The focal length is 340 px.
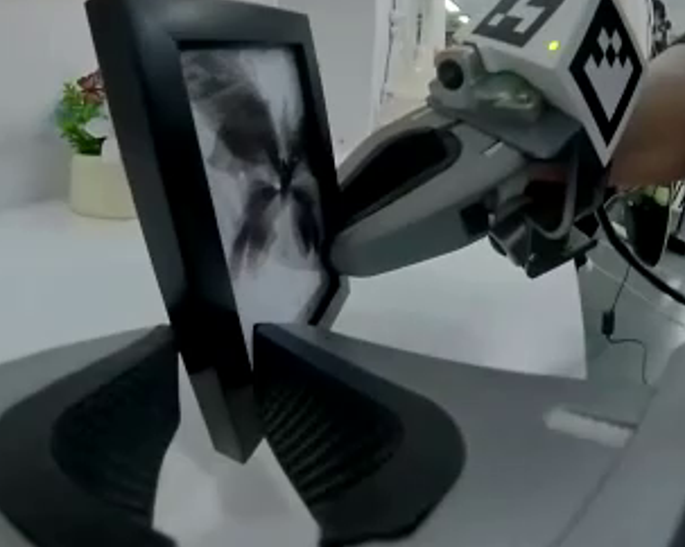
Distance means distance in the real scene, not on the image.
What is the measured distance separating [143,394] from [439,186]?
14.4 cm

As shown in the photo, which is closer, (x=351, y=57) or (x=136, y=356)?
(x=136, y=356)

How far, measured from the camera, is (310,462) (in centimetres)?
9.4

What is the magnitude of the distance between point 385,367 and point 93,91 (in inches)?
15.61

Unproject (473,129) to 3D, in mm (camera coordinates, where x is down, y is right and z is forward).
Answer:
(-71, 73, 176)

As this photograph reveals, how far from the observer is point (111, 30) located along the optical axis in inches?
2.12

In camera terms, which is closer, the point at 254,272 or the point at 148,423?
the point at 148,423

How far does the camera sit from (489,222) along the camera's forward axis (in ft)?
0.57

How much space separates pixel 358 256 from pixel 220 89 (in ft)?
0.33

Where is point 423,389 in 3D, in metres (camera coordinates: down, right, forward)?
(0.023, 0.016, 0.071)

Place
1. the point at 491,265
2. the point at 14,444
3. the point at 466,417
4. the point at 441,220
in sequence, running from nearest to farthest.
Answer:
the point at 14,444, the point at 466,417, the point at 441,220, the point at 491,265

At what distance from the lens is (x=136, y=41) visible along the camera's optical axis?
0.185 ft

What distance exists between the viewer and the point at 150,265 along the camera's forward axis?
286 millimetres

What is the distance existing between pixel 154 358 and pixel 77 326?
0.18 m

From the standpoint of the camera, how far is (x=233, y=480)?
16.1 cm

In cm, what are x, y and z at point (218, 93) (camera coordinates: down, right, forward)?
(-5.2, -3.5, 8.6)

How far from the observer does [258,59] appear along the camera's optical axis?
9.9 centimetres

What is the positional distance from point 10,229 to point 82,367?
1.249ft

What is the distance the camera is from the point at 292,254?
5.19 inches

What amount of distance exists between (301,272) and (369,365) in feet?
0.21

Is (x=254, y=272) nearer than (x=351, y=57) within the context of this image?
Yes

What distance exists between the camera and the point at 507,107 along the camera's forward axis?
15.9 centimetres

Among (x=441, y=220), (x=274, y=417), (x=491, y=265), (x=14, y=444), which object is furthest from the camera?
(x=491, y=265)
